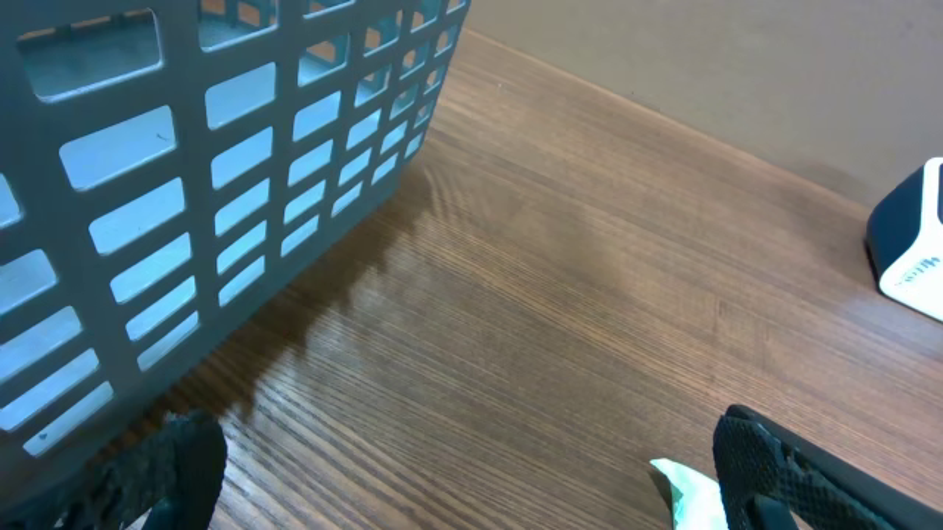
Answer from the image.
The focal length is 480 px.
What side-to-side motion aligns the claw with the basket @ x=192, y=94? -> Roughly 2.8 inches to the left.
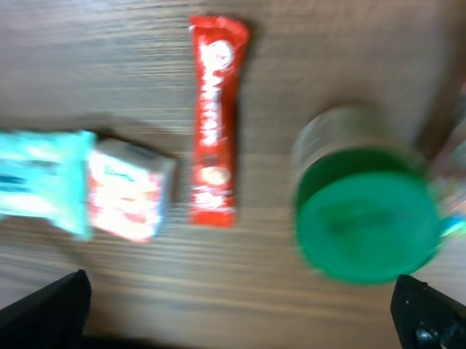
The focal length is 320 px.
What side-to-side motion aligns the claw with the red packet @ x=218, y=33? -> Roughly 0.5 inches to the left.
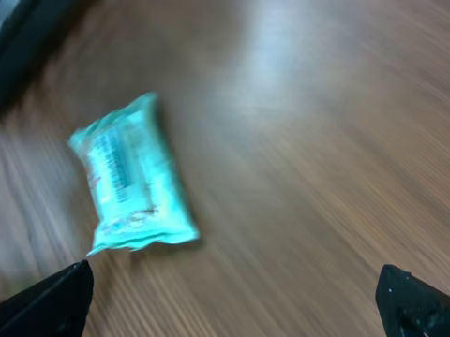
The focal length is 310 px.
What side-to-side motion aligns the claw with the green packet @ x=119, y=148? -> Roughly 3.7 inches to the left.
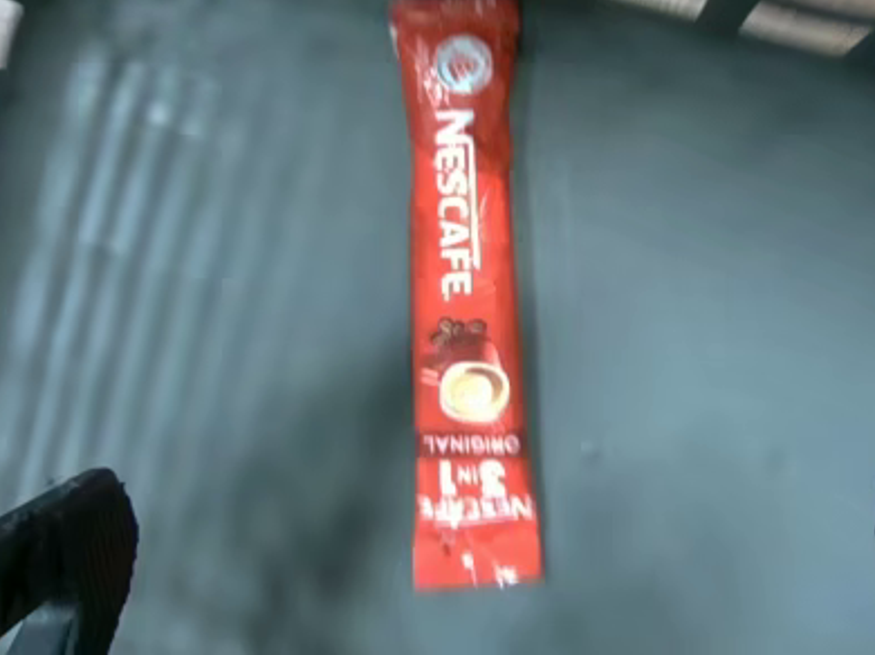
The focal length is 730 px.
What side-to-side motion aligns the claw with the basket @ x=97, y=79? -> Roughly 4.6 inches to the left.
